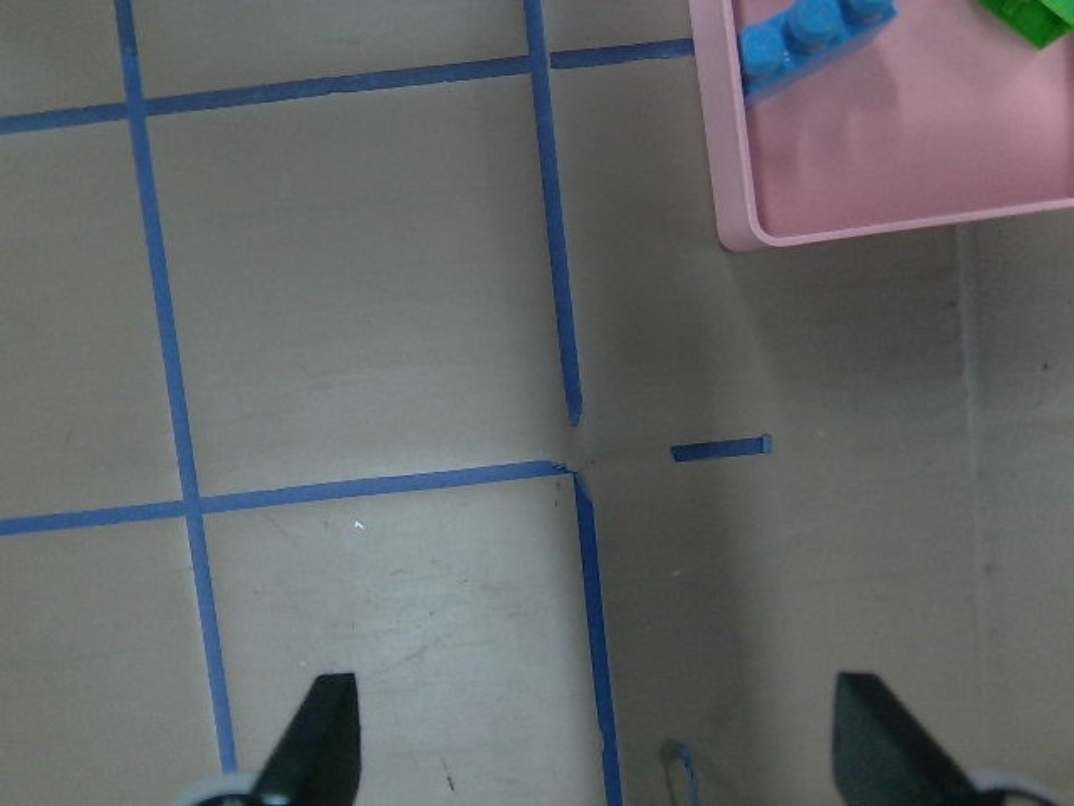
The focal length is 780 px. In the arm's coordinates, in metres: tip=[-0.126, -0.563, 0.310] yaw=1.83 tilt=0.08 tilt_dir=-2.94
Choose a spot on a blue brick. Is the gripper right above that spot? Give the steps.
Blue brick: pixel (811, 34)
Spot straight below the gripper: (564, 483)
Error right in the image ≈ 0.129 m
Error up in the image ≈ 0.237 m
Image right, in the arm's axes = (cos(yaw), sin(yaw)) = (cos(1.83), sin(1.83)) = (-0.256, 0.967)
Image up, in the arm's axes = (-sin(yaw), cos(yaw)) = (-0.967, -0.256)
Move = error right × image right + error up × image up = 0.129 × (-0.256, 0.967) + 0.237 × (-0.967, -0.256) = (-0.262, 0.064) m
Target = tip + move = (-0.126, -0.563) + (-0.262, 0.064) = (-0.388, -0.499) m
Length of the move = √((-0.262)² + 0.064²) = 0.270 m
Lined up (within 0.02 m)? 0.270 ≥ 0.02, so no
